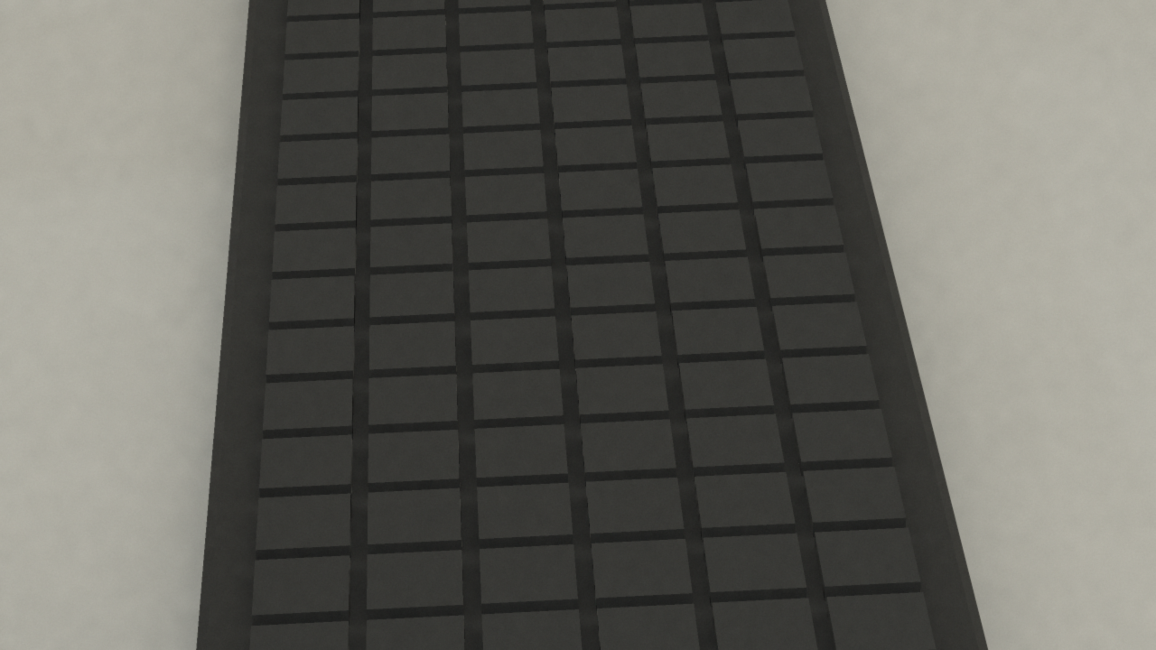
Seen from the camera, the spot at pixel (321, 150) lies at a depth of 71.3 centimeters.
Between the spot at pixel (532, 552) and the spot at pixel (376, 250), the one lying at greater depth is the spot at pixel (376, 250).
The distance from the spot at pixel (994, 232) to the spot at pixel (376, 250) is 12.9 centimeters.
